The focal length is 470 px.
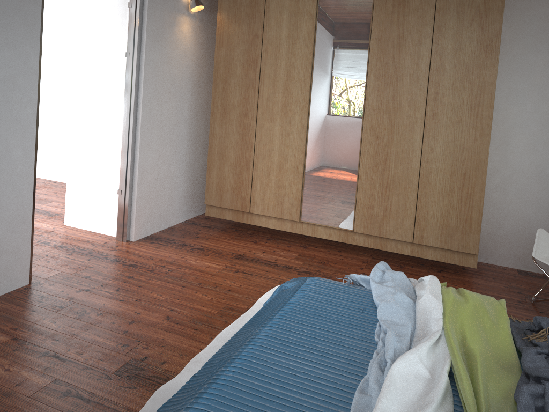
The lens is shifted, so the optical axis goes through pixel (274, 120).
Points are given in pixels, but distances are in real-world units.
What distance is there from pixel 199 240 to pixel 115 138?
41.7 inches

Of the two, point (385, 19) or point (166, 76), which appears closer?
point (385, 19)

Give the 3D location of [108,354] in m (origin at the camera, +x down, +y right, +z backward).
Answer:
(1.06, -0.75, -2.13)

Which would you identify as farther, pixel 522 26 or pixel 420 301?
pixel 522 26

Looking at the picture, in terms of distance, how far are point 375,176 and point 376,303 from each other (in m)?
1.53

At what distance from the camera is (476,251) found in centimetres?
325

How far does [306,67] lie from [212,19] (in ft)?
4.10

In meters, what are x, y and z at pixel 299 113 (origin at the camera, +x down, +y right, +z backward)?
(-0.06, 0.20, -3.72)

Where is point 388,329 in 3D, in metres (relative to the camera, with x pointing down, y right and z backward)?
(0.78, 0.43, -1.75)

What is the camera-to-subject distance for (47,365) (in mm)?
2010

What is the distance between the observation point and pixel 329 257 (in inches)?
143

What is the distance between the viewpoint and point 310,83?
12.1 ft

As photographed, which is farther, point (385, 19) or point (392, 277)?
point (385, 19)

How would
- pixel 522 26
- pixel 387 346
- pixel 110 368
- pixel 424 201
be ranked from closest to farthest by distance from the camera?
pixel 387 346
pixel 110 368
pixel 424 201
pixel 522 26

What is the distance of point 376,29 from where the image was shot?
347 centimetres

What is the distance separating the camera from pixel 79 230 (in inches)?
150

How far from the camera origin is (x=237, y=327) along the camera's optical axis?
7.95 feet

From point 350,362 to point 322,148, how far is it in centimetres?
210

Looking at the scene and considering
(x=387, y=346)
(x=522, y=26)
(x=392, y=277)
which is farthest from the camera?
(x=522, y=26)

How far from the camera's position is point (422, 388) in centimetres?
149

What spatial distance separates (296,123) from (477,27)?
4.86 feet

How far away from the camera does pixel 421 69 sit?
11.0ft

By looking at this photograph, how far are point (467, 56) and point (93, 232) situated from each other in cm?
316
